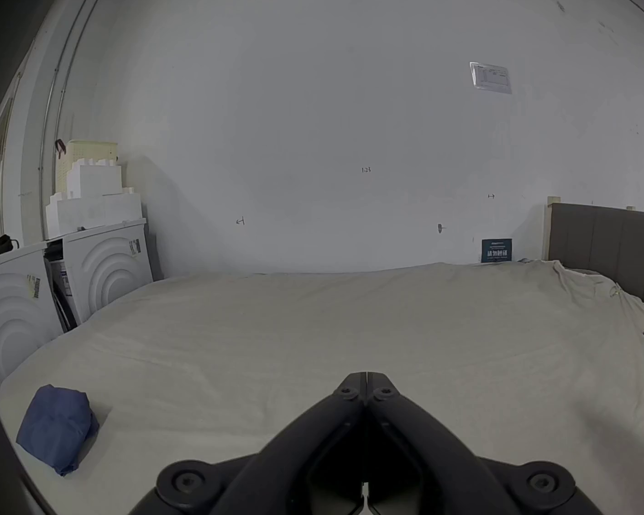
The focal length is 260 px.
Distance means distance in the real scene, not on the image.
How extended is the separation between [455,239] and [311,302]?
0.77 meters

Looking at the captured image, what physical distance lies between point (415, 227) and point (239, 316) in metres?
0.85

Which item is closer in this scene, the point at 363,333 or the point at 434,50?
the point at 363,333

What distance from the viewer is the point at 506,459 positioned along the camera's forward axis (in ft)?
0.67

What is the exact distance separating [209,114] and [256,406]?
4.601ft

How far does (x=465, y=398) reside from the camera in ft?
1.10

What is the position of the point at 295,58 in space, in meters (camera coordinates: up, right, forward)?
(1.003, -0.178, 1.063)

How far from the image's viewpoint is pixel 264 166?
1212 mm

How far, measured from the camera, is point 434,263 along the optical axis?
115.6 centimetres

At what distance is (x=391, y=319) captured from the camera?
2.119 ft

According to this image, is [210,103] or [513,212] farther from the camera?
[210,103]

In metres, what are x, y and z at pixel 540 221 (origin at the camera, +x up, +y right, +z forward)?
(0.202, 1.120, 1.004)

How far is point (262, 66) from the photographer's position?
1.10m

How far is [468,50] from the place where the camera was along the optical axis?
88.8 centimetres

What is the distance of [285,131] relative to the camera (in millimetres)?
1157

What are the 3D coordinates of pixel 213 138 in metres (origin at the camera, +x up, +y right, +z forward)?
(0.622, -0.596, 1.227)

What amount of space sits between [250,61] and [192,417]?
1509 millimetres

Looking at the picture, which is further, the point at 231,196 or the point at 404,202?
the point at 231,196

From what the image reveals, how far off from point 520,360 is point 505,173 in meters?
1.02

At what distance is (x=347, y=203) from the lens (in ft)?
3.88

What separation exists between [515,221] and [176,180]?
6.056 feet
